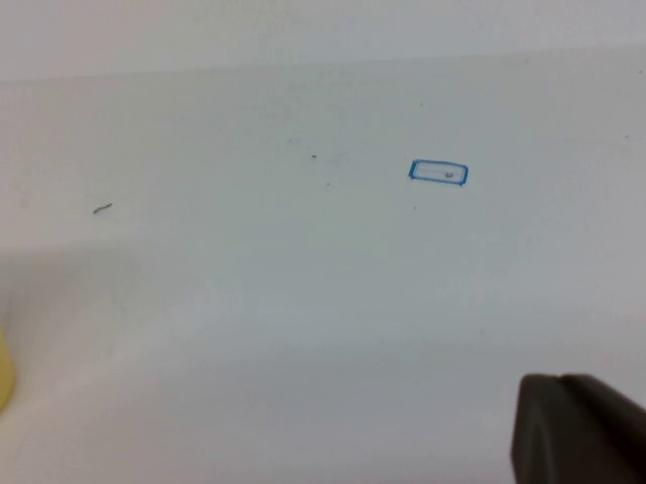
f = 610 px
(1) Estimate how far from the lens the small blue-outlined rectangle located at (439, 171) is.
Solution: ~43.0 cm.
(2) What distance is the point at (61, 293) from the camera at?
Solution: ~34.4 cm.
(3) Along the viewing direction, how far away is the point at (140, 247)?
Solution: ~37.2 cm.
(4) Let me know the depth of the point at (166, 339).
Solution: ~32.1 cm.
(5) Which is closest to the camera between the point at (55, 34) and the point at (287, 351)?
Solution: The point at (287, 351).
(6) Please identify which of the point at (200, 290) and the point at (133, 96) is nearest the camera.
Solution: The point at (200, 290).
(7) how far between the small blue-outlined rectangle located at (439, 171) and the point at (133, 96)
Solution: ~25.9 cm.
